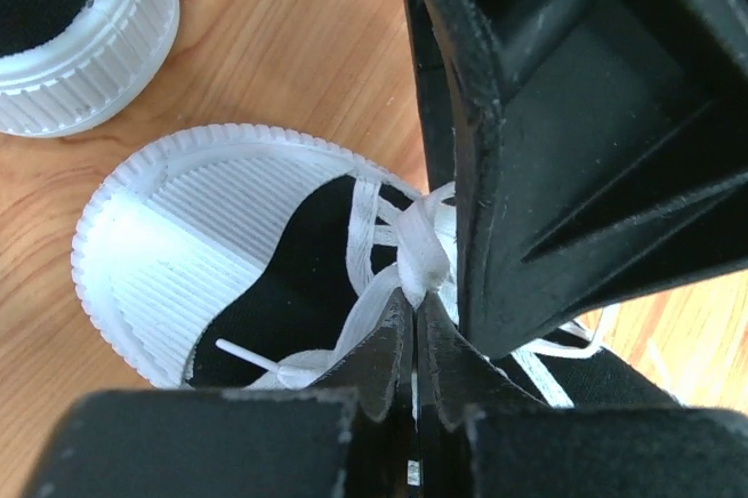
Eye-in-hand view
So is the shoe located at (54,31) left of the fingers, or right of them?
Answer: left
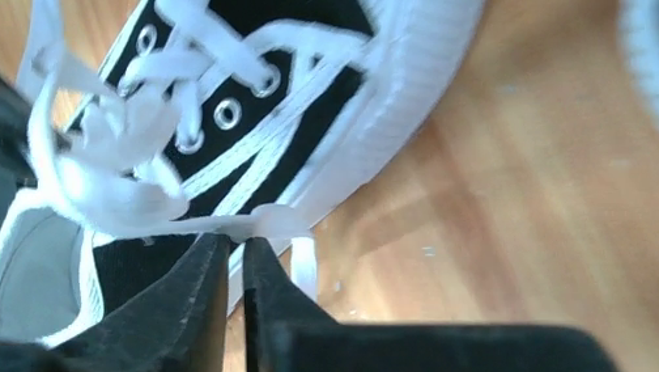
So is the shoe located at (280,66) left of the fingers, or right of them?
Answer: right
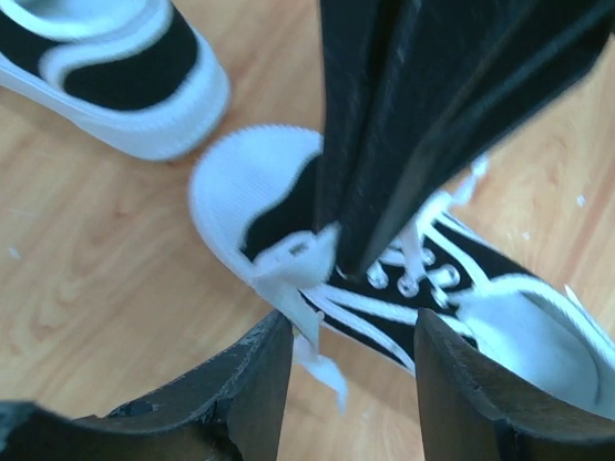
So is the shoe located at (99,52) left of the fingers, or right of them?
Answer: left
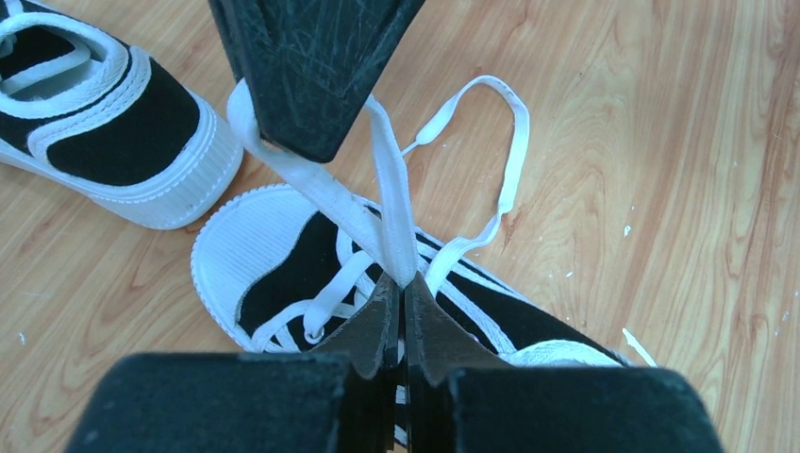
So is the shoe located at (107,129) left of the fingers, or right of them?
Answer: left
